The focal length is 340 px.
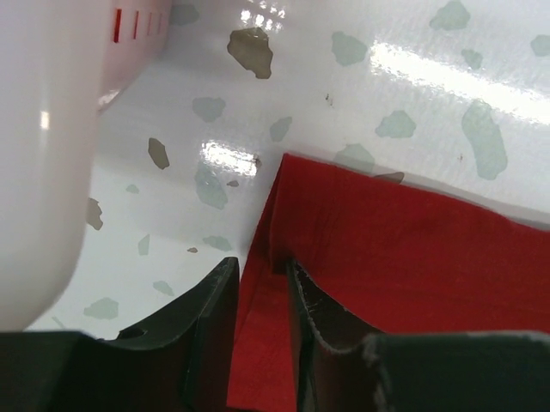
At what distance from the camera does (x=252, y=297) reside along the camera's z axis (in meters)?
0.16

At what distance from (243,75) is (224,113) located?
1.7 centimetres

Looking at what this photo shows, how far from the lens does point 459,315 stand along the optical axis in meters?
0.16

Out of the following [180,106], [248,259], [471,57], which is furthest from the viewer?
[248,259]

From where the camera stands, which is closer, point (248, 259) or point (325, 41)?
point (325, 41)

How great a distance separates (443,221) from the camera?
0.14m

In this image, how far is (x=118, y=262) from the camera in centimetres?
17.2

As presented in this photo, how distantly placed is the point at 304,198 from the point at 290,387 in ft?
0.40

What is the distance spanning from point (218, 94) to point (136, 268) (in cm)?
10.0

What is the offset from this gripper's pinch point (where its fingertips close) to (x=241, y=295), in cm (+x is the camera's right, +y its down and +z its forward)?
(-1.1, 1.8, 1.6)

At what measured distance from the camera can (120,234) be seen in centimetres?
16.5

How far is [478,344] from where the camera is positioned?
3.3 cm

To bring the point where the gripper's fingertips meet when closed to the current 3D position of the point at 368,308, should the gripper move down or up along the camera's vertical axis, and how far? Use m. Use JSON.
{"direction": "down", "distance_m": 0.023}

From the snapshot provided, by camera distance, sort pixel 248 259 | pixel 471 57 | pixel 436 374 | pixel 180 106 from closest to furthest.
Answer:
1. pixel 436 374
2. pixel 471 57
3. pixel 180 106
4. pixel 248 259

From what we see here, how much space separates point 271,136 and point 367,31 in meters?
0.05

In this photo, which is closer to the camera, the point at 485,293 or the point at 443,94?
the point at 443,94

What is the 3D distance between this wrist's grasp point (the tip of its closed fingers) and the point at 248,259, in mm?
11

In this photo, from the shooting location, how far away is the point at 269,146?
136mm

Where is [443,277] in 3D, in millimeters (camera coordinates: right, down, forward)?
(73, 31, 149)

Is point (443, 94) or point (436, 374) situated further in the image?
point (443, 94)

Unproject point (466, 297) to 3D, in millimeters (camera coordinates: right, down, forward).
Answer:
(85, 41, 152)

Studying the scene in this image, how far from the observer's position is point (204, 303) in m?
0.09

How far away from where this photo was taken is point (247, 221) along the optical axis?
0.15 m

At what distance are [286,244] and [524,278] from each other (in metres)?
0.10

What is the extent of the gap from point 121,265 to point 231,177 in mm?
81

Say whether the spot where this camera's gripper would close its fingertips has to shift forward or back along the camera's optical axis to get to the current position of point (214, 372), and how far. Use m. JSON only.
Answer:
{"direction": "back", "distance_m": 0.059}

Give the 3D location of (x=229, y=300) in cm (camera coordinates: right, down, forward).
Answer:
(-1.8, 3.2, 11.5)
